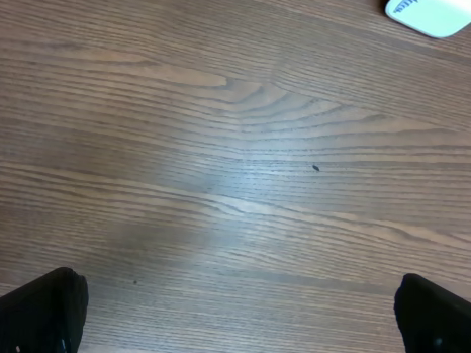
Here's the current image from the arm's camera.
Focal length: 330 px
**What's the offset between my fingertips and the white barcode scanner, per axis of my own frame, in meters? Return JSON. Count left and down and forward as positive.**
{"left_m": -0.208, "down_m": -0.074, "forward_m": 0.313}

